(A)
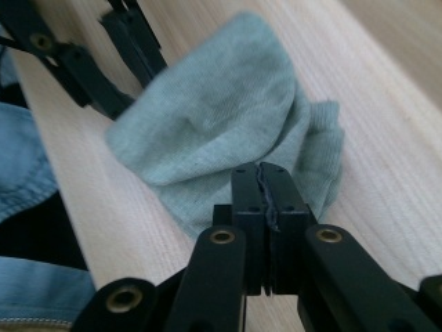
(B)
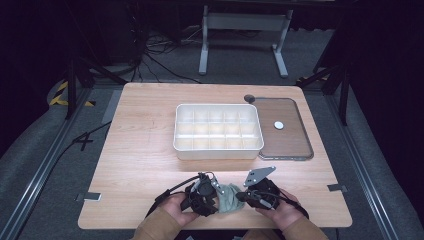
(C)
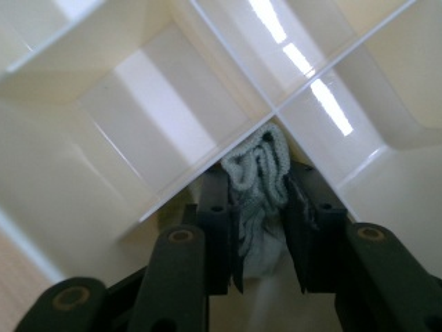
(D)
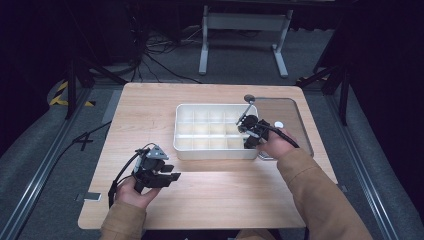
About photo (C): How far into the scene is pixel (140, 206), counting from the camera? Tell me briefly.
14.0 cm or so.
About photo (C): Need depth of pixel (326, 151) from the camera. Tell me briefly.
Around 14.1 cm.
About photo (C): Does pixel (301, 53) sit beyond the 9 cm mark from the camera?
Yep.
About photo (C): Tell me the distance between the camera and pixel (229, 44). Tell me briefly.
Close to 13.5 cm.
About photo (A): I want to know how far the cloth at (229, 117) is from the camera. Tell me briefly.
Roughly 12.6 cm from the viewpoint.
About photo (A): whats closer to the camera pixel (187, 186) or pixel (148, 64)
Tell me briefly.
Closer: pixel (187, 186)
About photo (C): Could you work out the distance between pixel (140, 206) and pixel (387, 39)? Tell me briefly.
About 13.0 cm, straight-line.
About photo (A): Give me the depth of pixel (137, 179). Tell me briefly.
Roughly 14.5 cm from the viewpoint.
